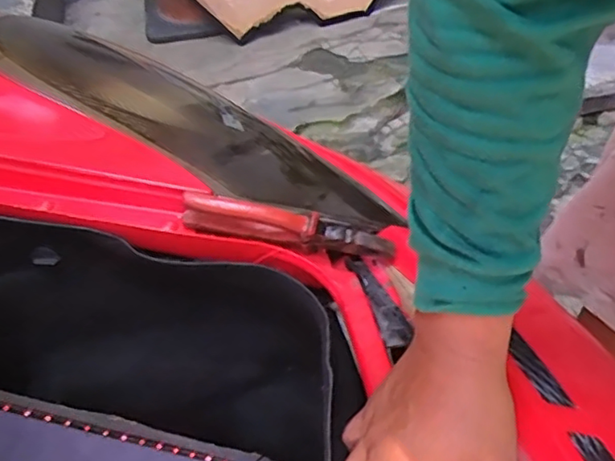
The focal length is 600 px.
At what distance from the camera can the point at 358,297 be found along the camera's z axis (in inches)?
22.17

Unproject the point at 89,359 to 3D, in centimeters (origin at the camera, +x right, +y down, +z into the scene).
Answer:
(-23.1, 13.8, 64.8)

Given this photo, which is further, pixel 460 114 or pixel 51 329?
pixel 51 329

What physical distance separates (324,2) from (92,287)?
1532 mm

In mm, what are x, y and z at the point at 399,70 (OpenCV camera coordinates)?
(263, -453, 1686)

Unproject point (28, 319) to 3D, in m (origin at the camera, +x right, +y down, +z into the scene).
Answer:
(-0.282, 0.090, 0.620)

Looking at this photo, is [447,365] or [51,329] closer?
[447,365]

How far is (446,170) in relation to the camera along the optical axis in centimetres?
34.4

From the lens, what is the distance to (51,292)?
599 mm

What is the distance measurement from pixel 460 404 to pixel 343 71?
4.788 ft

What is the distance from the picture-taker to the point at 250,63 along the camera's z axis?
1805mm

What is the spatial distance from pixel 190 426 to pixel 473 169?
0.516 m

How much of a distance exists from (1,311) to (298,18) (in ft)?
5.032

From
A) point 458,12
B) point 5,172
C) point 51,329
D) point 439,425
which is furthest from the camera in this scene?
point 51,329

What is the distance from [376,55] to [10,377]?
1394 millimetres

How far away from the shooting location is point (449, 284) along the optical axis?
366mm

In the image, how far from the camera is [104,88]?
659mm

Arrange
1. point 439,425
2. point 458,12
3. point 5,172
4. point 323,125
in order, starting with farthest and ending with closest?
point 323,125, point 5,172, point 439,425, point 458,12

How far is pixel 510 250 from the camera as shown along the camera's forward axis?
351mm

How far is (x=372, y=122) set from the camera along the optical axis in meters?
1.564

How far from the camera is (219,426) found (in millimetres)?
718

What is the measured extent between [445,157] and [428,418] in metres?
0.164

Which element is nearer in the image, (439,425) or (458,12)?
(458,12)
